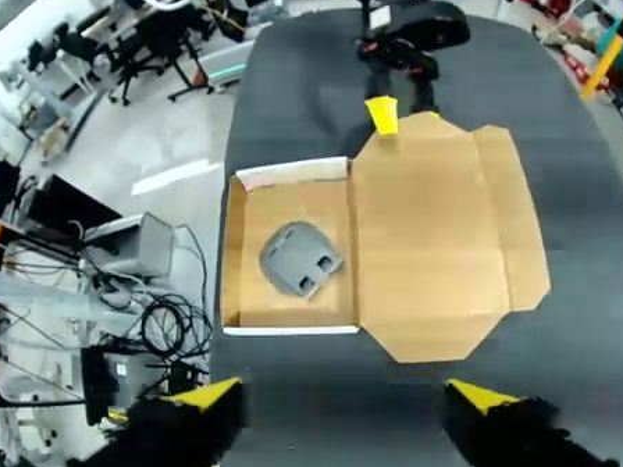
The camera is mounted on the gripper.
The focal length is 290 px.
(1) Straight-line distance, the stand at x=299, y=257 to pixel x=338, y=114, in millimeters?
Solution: 238 millimeters
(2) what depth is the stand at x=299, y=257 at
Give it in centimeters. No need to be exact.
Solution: 33 centimeters
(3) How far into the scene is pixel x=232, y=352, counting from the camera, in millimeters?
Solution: 322 millimeters
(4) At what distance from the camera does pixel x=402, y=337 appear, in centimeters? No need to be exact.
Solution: 24 centimeters
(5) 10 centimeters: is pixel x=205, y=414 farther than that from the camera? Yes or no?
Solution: no
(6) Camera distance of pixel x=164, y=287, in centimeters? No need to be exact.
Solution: 111 centimeters
